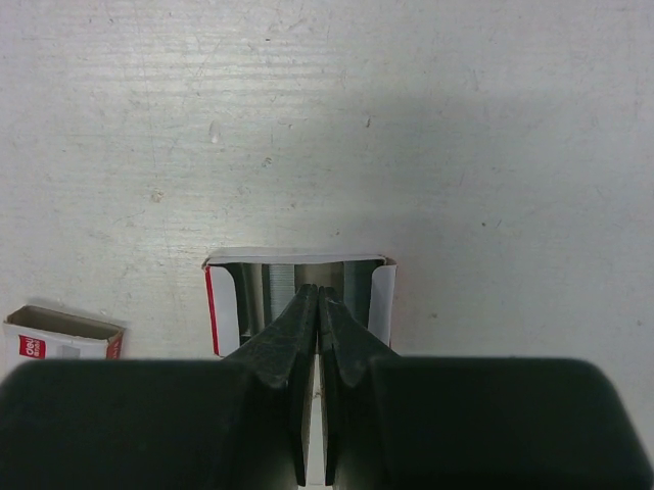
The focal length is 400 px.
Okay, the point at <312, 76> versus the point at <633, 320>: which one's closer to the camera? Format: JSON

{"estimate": "point at <312, 76>"}

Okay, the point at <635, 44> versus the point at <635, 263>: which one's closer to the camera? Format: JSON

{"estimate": "point at <635, 44>"}

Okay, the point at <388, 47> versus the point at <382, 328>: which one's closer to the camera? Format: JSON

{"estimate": "point at <388, 47>"}

